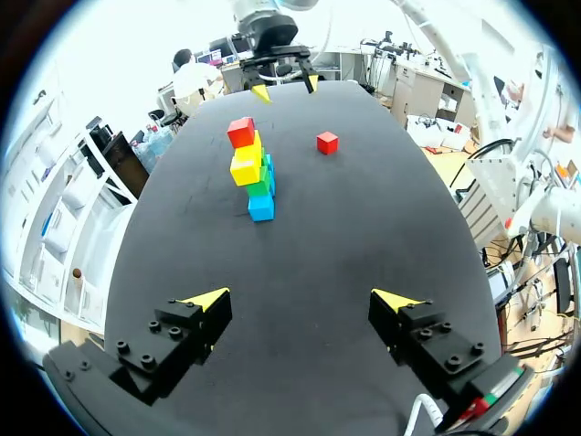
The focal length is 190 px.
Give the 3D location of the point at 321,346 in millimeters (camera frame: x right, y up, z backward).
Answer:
(33, -145, -179)

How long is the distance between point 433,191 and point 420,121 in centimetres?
186.6

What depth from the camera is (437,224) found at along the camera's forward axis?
24.4 cm

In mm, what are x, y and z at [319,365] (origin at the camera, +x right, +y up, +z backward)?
(30, -164, -167)

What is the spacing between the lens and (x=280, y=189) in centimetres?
31.8

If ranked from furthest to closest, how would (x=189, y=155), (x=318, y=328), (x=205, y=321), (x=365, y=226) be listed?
(x=189, y=155), (x=365, y=226), (x=318, y=328), (x=205, y=321)

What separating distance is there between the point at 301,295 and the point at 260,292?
0.051 metres

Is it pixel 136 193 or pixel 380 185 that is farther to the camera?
pixel 136 193

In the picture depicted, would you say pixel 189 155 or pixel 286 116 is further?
pixel 286 116

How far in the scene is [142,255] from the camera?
275mm

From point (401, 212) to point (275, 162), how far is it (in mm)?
245

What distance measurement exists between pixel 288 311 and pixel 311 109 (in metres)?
0.514

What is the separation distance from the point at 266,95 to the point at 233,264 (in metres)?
0.277

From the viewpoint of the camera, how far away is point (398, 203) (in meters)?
0.275

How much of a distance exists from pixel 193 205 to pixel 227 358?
0.864ft

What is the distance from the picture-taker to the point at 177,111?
168.2 centimetres

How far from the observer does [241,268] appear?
9.70 inches

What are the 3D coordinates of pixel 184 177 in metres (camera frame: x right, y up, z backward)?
(-0.236, 0.090, -0.378)

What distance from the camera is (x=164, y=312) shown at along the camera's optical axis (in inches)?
2.46

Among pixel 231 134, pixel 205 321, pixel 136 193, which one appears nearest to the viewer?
pixel 205 321

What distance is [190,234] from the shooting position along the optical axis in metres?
0.288

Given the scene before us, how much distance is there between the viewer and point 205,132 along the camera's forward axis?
0.499m

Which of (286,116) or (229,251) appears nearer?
(229,251)
